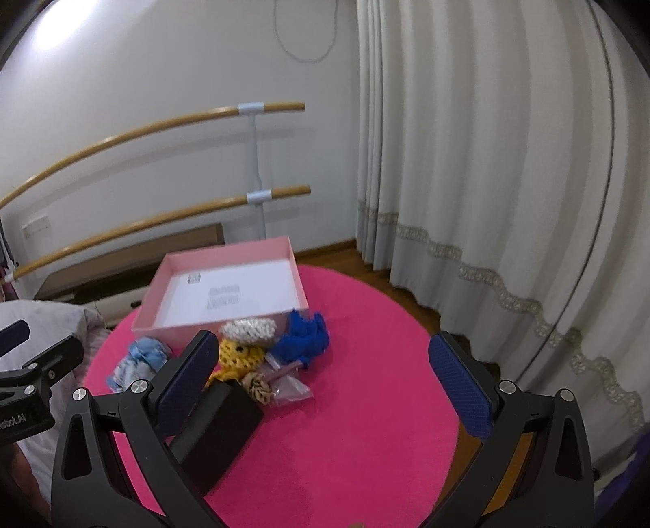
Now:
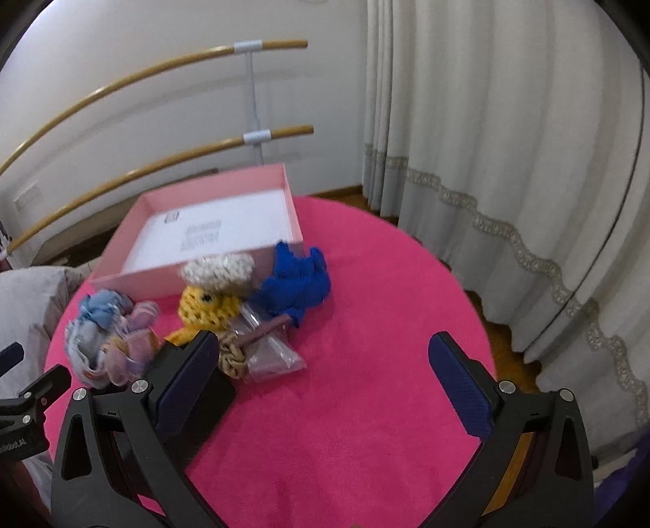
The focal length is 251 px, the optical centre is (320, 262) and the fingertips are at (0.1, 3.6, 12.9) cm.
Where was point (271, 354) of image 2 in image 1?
[289, 387]
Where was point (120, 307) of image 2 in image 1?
[164, 352]
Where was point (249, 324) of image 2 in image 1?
[273, 367]
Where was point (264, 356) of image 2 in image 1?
[284, 389]
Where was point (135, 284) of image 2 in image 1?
[175, 336]
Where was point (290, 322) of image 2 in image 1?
[301, 365]
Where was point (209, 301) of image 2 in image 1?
[241, 351]
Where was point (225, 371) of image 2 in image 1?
[257, 399]
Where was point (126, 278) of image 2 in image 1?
[167, 330]
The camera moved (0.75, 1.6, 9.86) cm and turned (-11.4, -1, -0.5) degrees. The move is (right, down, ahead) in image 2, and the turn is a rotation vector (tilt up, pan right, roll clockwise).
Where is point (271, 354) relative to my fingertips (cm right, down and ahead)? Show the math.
Match in image 1: (289, 387)
Lens distortion: too large to triangulate
Depth by eye ≈ 18.4 cm
Right of the camera ≈ -3.9 cm
Down from the camera ≈ 7.2 cm
From the fingertips = (right, down, depth) - fingertips = (-3.9, 7.2, 18.4) - (0.1, 3.6, 12.9) = (-4.0, 3.6, 5.5) cm
Between the fingers? no
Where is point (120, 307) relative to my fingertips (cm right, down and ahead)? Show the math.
Match in image 1: (164, 352)
Lens distortion: too large to triangulate
Depth by eye ≈ 22.2 cm
Right of the camera ≈ -23.5 cm
Down from the camera ≈ 5.3 cm
From the fingertips = (right, down, depth) - fingertips = (-23.5, 5.3, 22.2) - (0.1, 3.6, 12.9) = (-23.6, 1.7, 9.3) cm
Between the fingers? no
